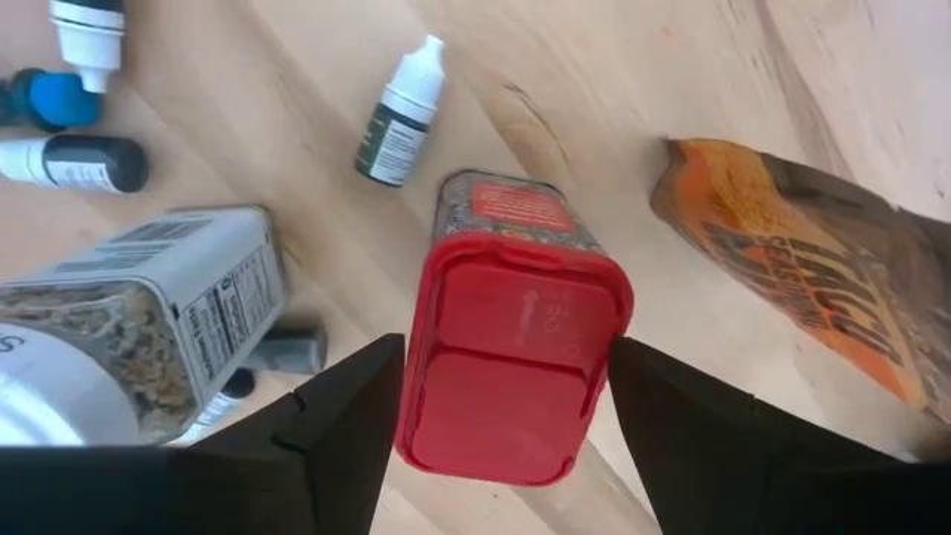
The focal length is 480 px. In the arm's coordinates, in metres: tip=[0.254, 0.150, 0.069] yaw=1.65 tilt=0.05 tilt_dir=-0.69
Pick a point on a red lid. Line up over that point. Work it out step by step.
Red lid: pixel (513, 357)
Going straight down, the gripper lands at: (517, 346)
Error right in the image ≈ 0.000 m
Error up in the image ≈ -0.003 m
Image right, in the arm's axes = (cos(yaw), sin(yaw)) = (cos(1.65), sin(1.65)) = (-0.079, 0.997)
Image up, in the arm's axes = (-sin(yaw), cos(yaw)) = (-0.997, -0.079)
Move = error right × image right + error up × image up = 0.000 × (-0.079, 0.997) + (-0.003) × (-0.997, -0.079) = (0.003, 0.000) m
New position = tip + move = (0.254, 0.150) + (0.003, 0.000) = (0.257, 0.150) m
Length of the move = √(0.003² + 0.000²) = 0.003 m
Lined up before moving (within 0.02 m)? 0.003 < 0.02, so yes
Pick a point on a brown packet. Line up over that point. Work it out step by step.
Brown packet: pixel (803, 297)
Going straight down, the gripper lands at: (517, 346)
Error right in the image ≈ 0.068 m
Error up in the image ≈ 0.010 m
Image right, in the arm's axes = (cos(yaw), sin(yaw)) = (cos(1.65), sin(1.65)) = (-0.079, 0.997)
Image up, in the arm's axes = (-sin(yaw), cos(yaw)) = (-0.997, -0.079)
Move = error right × image right + error up × image up = 0.068 × (-0.079, 0.997) + 0.010 × (-0.997, -0.079) = (-0.015, 0.067) m
New position = tip + move = (0.254, 0.150) + (-0.015, 0.067) = (0.239, 0.217) m
Length of the move = √((-0.015)² + 0.067²) = 0.069 m
Lined up before moving (within 0.02 m)? 0.069 ≥ 0.02, so no
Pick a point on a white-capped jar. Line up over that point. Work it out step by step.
White-capped jar: pixel (134, 327)
Going straight down, the gripper lands at: (517, 346)
Error right in the image ≈ -0.088 m
Error up in the image ≈ 0.004 m
Image right, in the arm's axes = (cos(yaw), sin(yaw)) = (cos(1.65), sin(1.65)) = (-0.079, 0.997)
Image up, in the arm's axes = (-sin(yaw), cos(yaw)) = (-0.997, -0.079)
Move = error right × image right + error up × image up = -0.088 × (-0.079, 0.997) + 0.004 × (-0.997, -0.079) = (0.003, -0.088) m
New position = tip + move = (0.254, 0.150) + (0.003, -0.088) = (0.257, 0.062) m
Length of the move = √(0.003² + (-0.088)²) = 0.088 m
Lined up before moving (within 0.02 m)? 0.088 ≥ 0.02, so no
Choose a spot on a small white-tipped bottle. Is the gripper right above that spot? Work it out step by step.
Small white-tipped bottle: pixel (401, 119)
Going straight down, the gripper lands at: (517, 346)
Error right in the image ≈ -0.036 m
Error up in the image ≈ 0.044 m
Image right, in the arm's axes = (cos(yaw), sin(yaw)) = (cos(1.65), sin(1.65)) = (-0.079, 0.997)
Image up, in the arm's axes = (-sin(yaw), cos(yaw)) = (-0.997, -0.079)
Move = error right × image right + error up × image up = -0.036 × (-0.079, 0.997) + 0.044 × (-0.997, -0.079) = (-0.041, -0.039) m
New position = tip + move = (0.254, 0.150) + (-0.041, -0.039) = (0.213, 0.111) m
Length of the move = √((-0.041)² + (-0.039)²) = 0.057 m
Lined up (within 0.02 m)? 0.057 ≥ 0.02, so no
